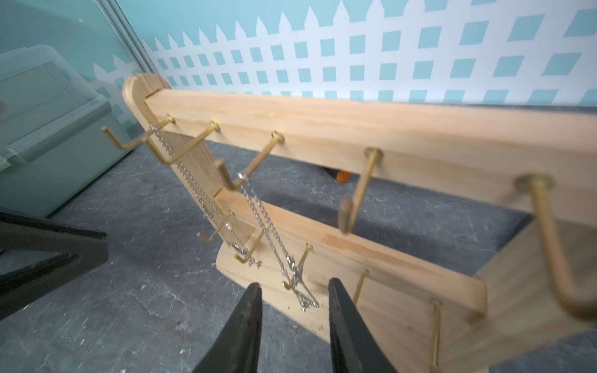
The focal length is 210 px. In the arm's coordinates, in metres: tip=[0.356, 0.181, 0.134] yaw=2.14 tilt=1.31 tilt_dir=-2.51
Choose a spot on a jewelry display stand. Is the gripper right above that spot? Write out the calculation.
Jewelry display stand: pixel (322, 119)
Where the gripper would land: (325, 359)
Offset right in the image ≈ 0.023 m
Offset up in the image ≈ 0.036 m
Image right, in the arm's axes = (cos(yaw), sin(yaw)) = (cos(2.14), sin(2.14)) = (-0.539, 0.842)
Image up, in the arm's axes = (-sin(yaw), cos(yaw)) = (-0.842, -0.539)
Move = offset right × image right + offset up × image up = 0.023 × (-0.539, 0.842) + 0.036 × (-0.842, -0.539) = (-0.043, 0.000) m
New position = tip + move = (0.356, 0.181) + (-0.043, 0.000) = (0.313, 0.181) m
Distance to move = √((-0.043)² + 0.000²) = 0.043 m
Lined up (within 0.02 m)? 0.043 ≥ 0.02, so no
